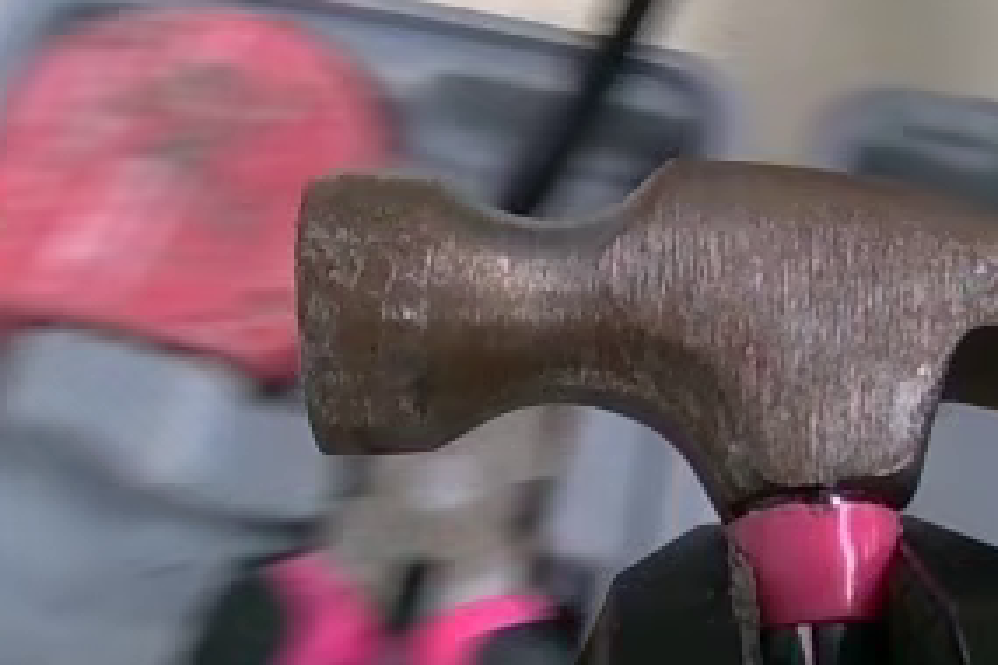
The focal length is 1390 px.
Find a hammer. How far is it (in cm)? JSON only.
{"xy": [754, 341], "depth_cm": 9.4}
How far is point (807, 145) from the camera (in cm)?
20.9
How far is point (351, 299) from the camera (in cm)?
9.0
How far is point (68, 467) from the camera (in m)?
0.184
